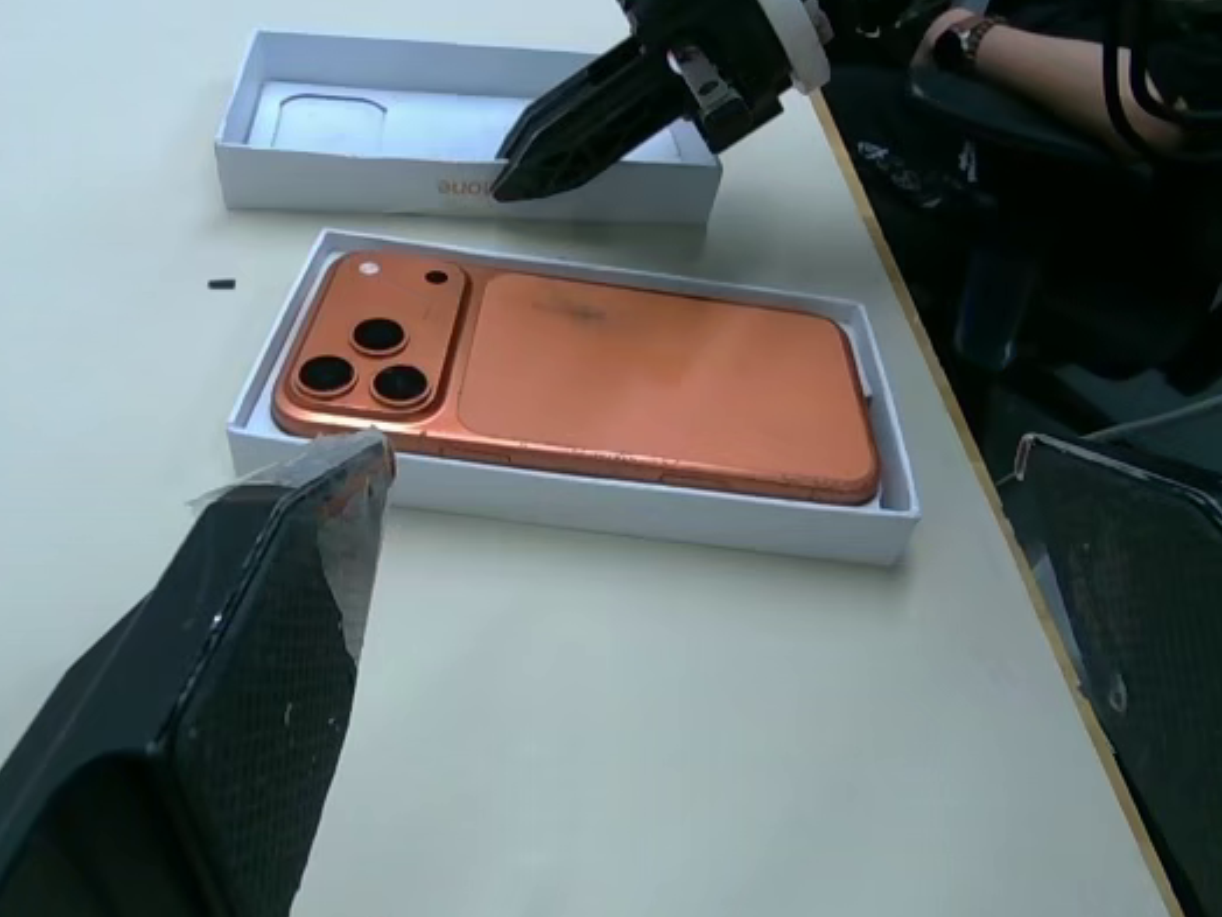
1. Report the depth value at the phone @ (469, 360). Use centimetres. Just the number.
25.7
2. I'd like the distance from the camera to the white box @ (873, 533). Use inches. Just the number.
9.2
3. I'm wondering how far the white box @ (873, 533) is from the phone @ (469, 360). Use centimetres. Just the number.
11.7
